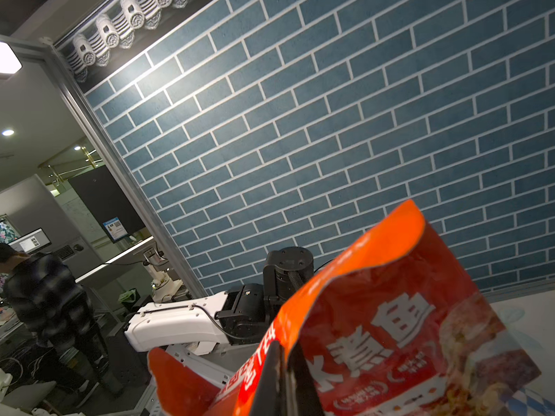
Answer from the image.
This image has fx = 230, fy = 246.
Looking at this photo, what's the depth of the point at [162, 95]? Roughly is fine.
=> Roughly 22in
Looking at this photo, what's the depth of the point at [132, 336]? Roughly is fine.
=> Roughly 15in
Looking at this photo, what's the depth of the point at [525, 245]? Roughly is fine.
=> Roughly 23in
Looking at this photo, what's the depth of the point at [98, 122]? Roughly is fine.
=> Roughly 24in
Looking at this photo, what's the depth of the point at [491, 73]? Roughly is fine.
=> Roughly 18in
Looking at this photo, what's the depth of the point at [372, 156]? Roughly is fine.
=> Roughly 22in
